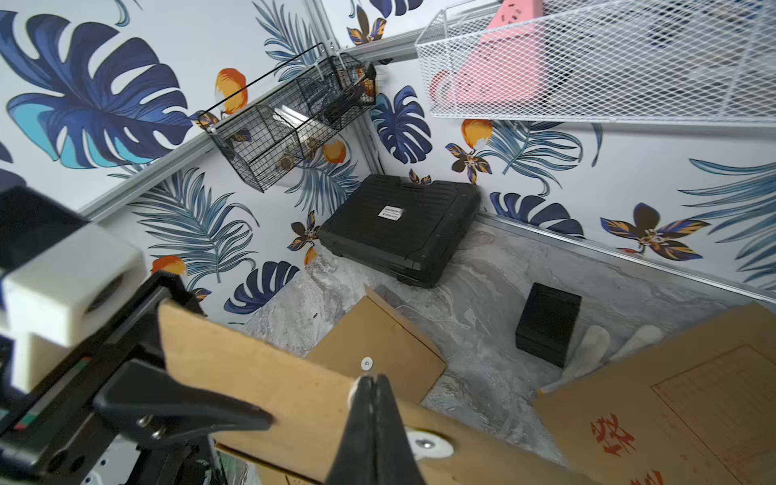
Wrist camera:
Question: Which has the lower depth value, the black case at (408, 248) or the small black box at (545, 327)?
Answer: The small black box is closest.

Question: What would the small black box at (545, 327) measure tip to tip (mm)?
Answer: About 107 mm, I think.

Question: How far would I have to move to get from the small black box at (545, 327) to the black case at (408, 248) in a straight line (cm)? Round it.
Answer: Looks like 29 cm.

